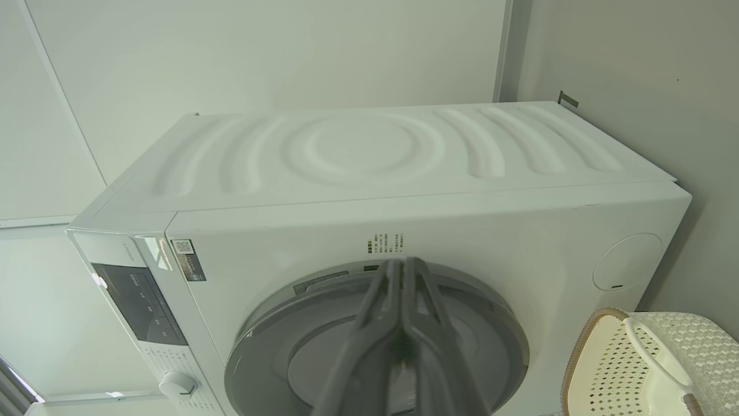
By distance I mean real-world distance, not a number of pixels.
The straight-line distance between point 242,173 and point 204,366 is 28.0 centimeters.
The image puts point 242,173 at a depth of 51.2 centimeters.
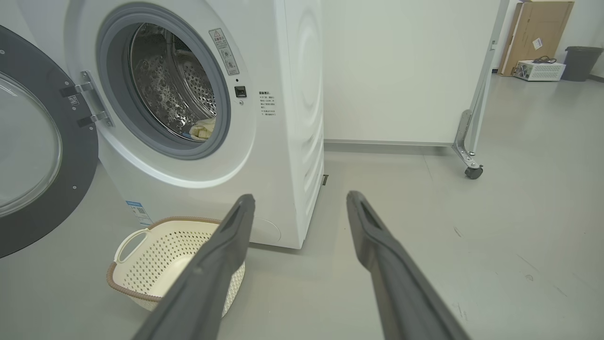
The straight-line distance between point 389,102 and point 549,243 is 73.4 centimeters.
The image puts point 549,243 at a depth of 66.5 centimeters.
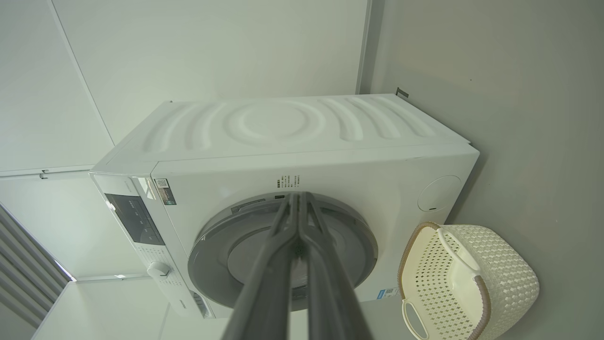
The straight-line distance between point 112,131 and point 169,225 is 75.1 centimeters.
The image puts point 153,255 at a depth of 51.6 centimeters.
